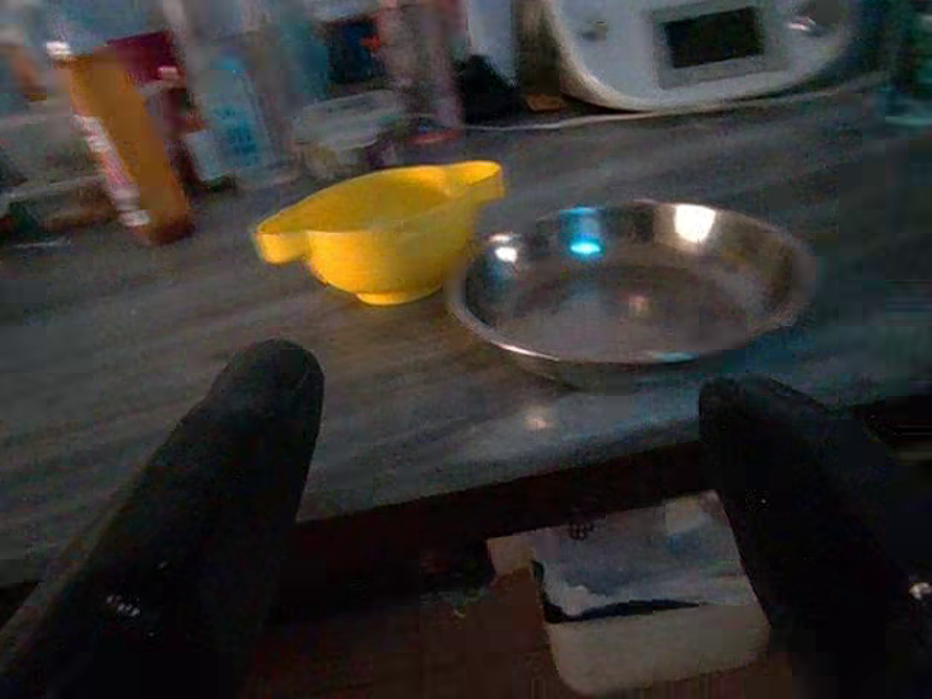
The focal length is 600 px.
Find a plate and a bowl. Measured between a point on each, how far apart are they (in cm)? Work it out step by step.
Plate: at (637, 291), depth: about 28.8 cm
Bowl: at (383, 233), depth: about 28.8 cm
Offset across the image: about 12.6 cm
Depth offset = 28.8 - 28.8 = 0.0 cm
Distance = sqrt(offset across the image^2 + depth offset^2) = sqrt(12.6^2 + 0.0^2) = 12.6 cm
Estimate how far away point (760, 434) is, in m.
0.08
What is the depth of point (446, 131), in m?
0.61
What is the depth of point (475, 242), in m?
0.30
